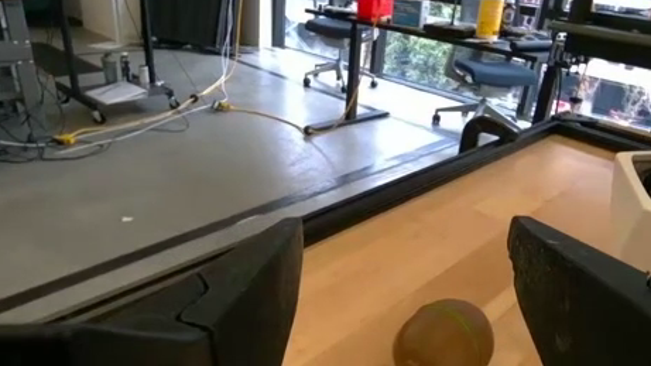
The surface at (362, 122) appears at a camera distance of 10 feet.
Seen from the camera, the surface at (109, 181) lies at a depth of 7 feet.
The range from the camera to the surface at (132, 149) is 8 feet.
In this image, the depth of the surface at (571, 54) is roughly 4 feet.
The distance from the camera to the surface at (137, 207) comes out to 7 feet.
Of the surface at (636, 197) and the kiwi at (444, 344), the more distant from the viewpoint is the kiwi at (444, 344).
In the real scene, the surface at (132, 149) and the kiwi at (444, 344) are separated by 8 feet, point to point.
